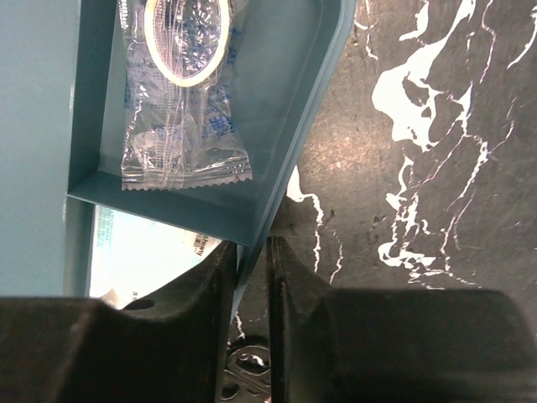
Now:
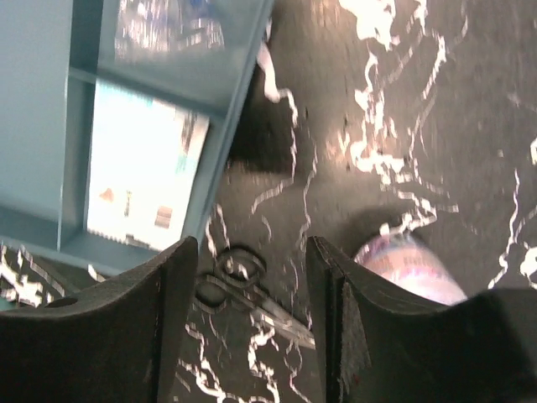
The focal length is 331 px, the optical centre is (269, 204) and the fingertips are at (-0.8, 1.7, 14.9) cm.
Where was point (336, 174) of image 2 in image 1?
[362, 269]
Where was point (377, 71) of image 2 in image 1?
[412, 171]
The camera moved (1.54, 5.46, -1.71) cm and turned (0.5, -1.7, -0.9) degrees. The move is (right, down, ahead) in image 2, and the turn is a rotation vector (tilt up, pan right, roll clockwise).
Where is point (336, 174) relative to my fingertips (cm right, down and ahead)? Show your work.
Match in image 1: (362, 269)
Lens distortion: small
Corrected for the turn = (362, 269) rotated by (-0.5, 1.7, 0.9) degrees = (372, 274)
Parallax in y = 274 - 174 = 100 px
Pixels from centre = 274 - 204 = 70 px
Depth = (focal length × move down - pixels from centre × move ahead) / parallax = (331 × 5.46 - 70 × (-1.71)) / 100 = (1807.26 - (-119.7)) / 100 = 1926.96 / 100 = 19.3 cm
Right of the camera = (x - centre x) × depth / focal length = (336 - 269) × 19.3 / 331 = 3.9 cm
Down from the camera = (y - centre y) × depth / focal length = (174 - 204) × 19.3 / 331 = -1.7 cm
Offset = (right, down, depth) - fingertips = (3.9, -1.7, 19.3) - (-0.8, 1.7, 14.9) = (4.7, -3.4, 4.4) cm
Would closing now pinch that exact spot? no
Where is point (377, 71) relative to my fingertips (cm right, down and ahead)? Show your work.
Match in image 1: (412, 171)
Lens distortion: small
Corrected for the turn = (412, 171) rotated by (-0.5, 1.7, 0.9) degrees = (424, 176)
Parallax in y = 176 - 71 = 105 px
Pixels from centre = 176 - 204 = -28 px
Depth = (focal length × move down - pixels from centre × move ahead) / parallax = (331 × 5.46 - (-28) × (-1.71)) / 105 = (1807.26 - 47.88) / 105 = 1759.38 / 105 = 16.8 cm
Right of the camera = (x - centre x) × depth / focal length = (377 - 269) × 16.8 / 331 = 5.5 cm
Down from the camera = (y - centre y) × depth / focal length = (71 - 204) × 16.8 / 331 = -6.8 cm
Offset = (right, down, depth) - fingertips = (5.5, -6.8, 16.8) - (-0.8, 1.7, 14.9) = (6.3, -8.5, 1.9) cm
Would closing now pinch that exact spot? no
